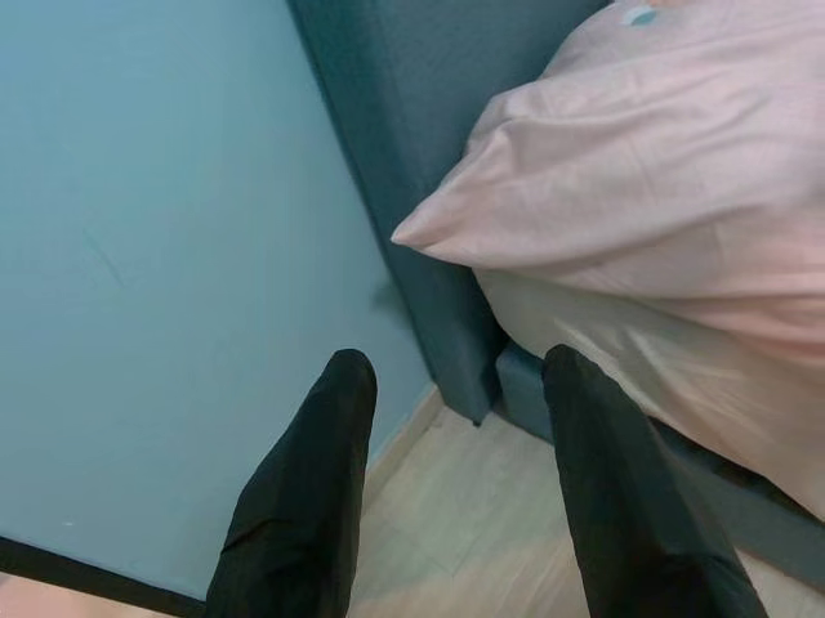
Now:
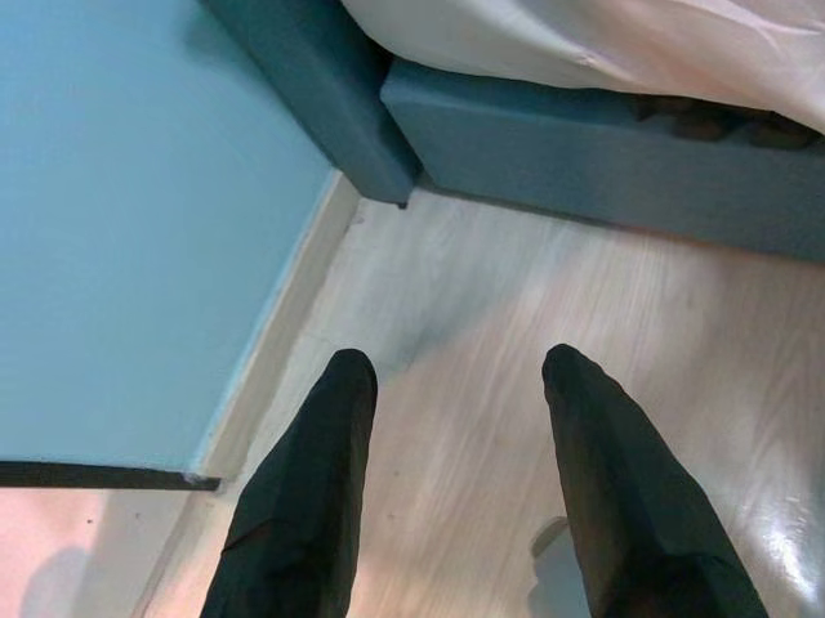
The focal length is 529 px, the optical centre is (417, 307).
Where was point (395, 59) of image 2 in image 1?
[512, 342]
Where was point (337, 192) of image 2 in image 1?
[430, 401]
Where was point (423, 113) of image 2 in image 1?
[524, 384]
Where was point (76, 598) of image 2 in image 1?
out of view
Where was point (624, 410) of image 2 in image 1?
on the gripper
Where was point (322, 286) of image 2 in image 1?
[395, 473]
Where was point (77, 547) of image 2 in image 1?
out of view
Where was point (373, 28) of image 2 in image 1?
[508, 329]
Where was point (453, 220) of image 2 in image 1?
[517, 449]
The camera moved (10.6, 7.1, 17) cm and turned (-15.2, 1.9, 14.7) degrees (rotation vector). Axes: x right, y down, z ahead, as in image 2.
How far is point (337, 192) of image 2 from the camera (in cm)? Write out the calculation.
Same point in image 1: (430, 401)
Lens distortion: small
Corrected for the turn = (430, 401) rotated by (15.2, -1.9, -14.7) degrees = (418, 257)
Shift in x = 418 - 337 = 81 px
Pixels from centre = 418 - 417 = 1 px
Depth = (focal length * move right - pixels from centre * move ahead) / shift = (529 * 10.6 - 1 * 17) / 81 = (5607.4 - 17) / 81 = 5590.4 / 81 = 69.0 cm
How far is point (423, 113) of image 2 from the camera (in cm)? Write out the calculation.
Same point in image 1: (524, 384)
Lens distortion: small
Corrected for the turn = (524, 384) rotated by (15.2, -1.9, -14.7) degrees = (504, 217)
Shift in y = 217 - 113 = 104 px
Pixels from centre = 217 - 307 = -90 px
Depth = (focal length * move down - pixels from centre * move ahead) / shift = (529 * 7.1 - (-90) * 17) / 104 = (3755.9 - (-1530)) / 104 = 5285.9 / 104 = 50.8 cm
